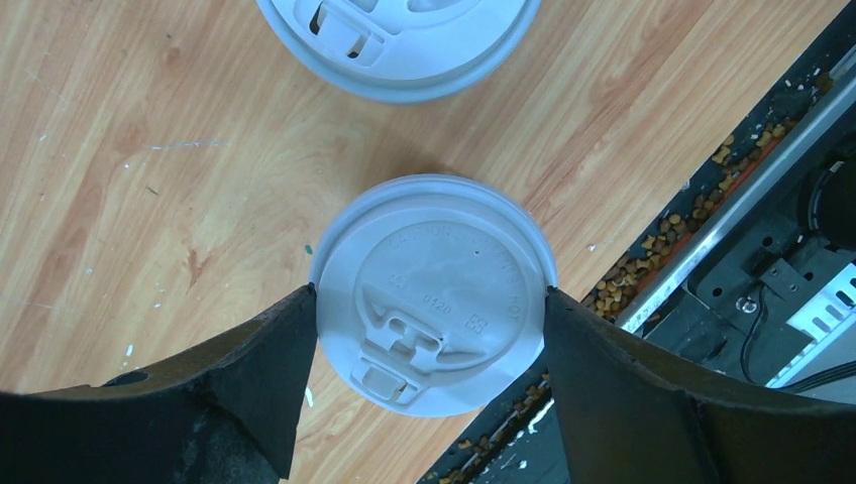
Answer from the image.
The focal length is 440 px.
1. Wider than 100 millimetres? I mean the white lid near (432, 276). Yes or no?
No.
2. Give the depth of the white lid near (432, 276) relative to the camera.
146 millimetres.
